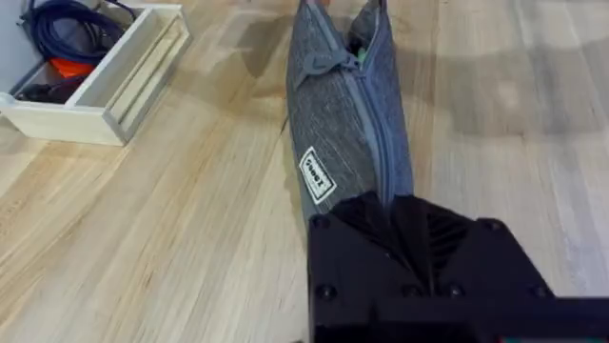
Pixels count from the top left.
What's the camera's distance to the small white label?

Approx. 229 millimeters.

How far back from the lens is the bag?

Approx. 217 millimeters.

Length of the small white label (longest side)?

Approx. 33 millimeters.

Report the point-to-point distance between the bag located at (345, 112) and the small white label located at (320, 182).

Approx. 48 millimeters.

